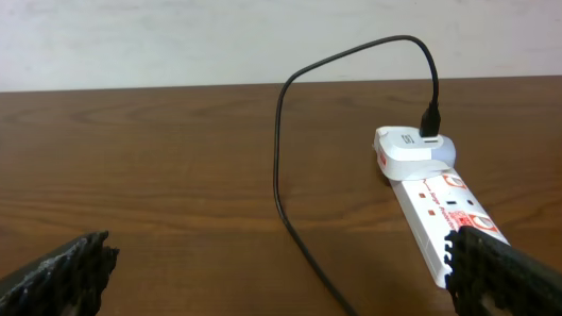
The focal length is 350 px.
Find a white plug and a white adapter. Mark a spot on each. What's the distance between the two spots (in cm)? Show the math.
White plug: at (414, 158), depth ≈ 32.3 cm
White adapter: at (440, 205), depth ≈ 29.6 cm
Offset in the image plane ≈ 4.1 cm
Depth offset = 32.3 - 29.6 = 2.7 cm
Straight-line distance = √(offset in the image plane² + depth offset²) = √(4.1² + 2.7²) = 4.9 cm
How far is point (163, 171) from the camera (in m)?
0.409
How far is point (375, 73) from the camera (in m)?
0.609
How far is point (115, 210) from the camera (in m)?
0.357
